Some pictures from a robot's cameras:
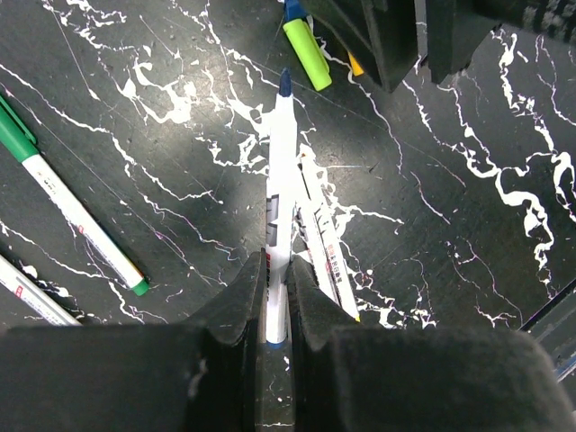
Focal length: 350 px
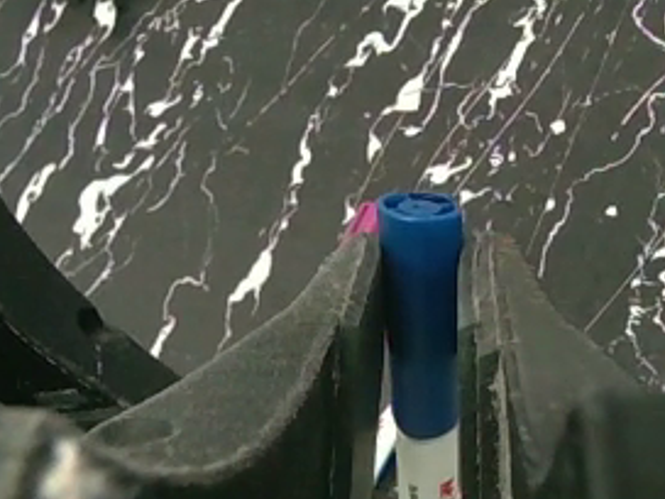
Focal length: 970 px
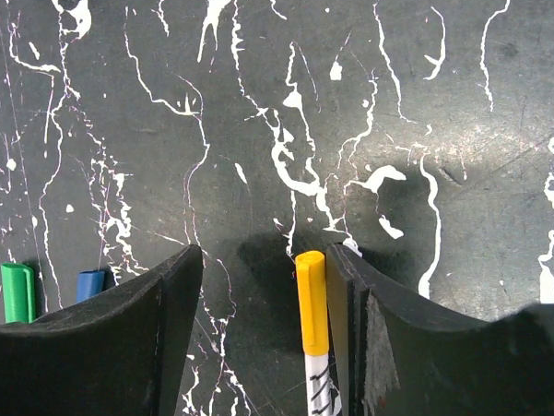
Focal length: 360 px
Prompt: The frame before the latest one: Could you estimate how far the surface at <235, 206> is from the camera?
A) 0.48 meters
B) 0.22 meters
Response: A

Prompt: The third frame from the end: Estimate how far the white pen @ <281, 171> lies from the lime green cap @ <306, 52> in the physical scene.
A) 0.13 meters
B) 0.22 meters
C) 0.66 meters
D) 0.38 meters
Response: A

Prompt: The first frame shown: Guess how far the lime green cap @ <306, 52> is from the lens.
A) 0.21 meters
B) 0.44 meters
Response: A

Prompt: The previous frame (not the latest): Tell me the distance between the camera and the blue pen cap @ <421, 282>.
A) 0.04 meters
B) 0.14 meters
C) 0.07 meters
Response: B

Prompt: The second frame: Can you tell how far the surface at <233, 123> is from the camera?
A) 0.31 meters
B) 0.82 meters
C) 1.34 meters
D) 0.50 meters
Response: D

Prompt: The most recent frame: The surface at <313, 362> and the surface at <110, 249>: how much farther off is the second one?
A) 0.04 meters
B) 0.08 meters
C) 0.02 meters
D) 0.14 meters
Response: A

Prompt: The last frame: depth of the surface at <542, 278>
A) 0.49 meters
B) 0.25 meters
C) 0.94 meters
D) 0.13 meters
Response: D

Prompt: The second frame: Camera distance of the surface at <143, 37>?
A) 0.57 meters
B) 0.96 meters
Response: A

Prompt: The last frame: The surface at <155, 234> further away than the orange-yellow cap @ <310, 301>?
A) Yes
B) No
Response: A

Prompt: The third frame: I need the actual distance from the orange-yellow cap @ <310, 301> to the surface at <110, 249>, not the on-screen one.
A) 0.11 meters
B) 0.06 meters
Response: A

